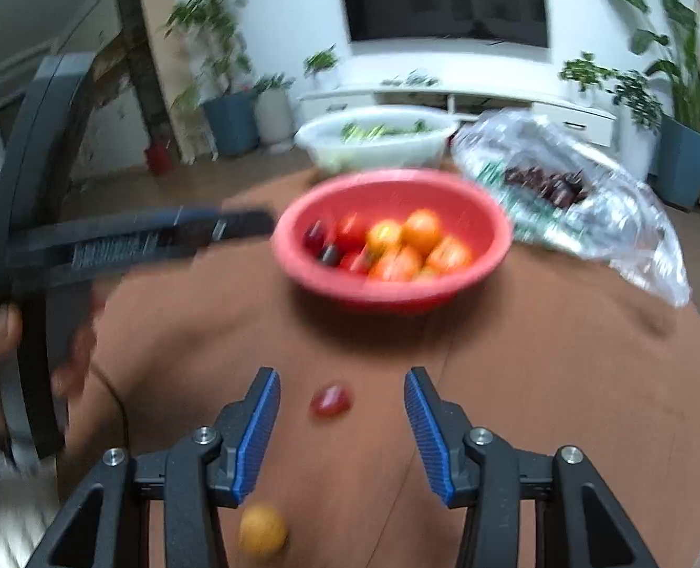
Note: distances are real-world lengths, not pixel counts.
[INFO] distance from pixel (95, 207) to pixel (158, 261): 341.0 centimetres.
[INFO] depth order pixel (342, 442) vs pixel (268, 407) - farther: Pixel (342, 442).
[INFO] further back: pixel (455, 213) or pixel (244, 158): Pixel (244, 158).
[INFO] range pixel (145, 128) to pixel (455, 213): 353.4 centimetres.
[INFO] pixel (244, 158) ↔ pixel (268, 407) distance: 260.7 centimetres.
